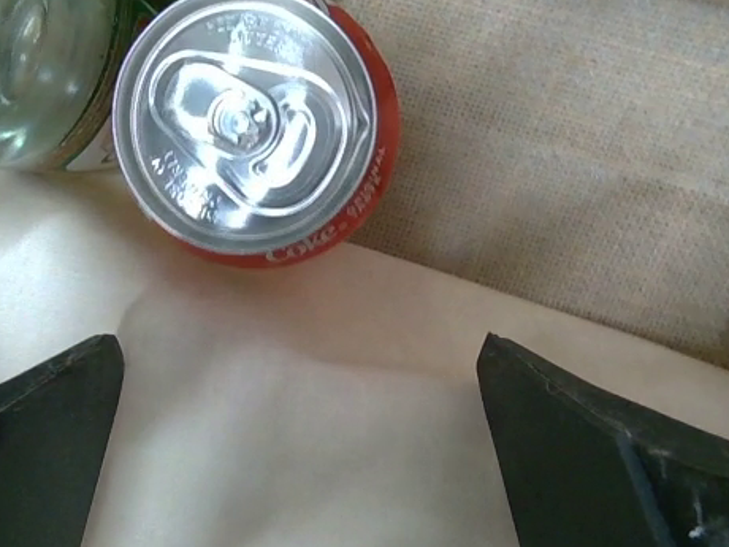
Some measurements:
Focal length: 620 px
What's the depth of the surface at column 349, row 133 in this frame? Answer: 12.3 cm
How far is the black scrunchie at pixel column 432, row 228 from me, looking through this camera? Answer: not in view
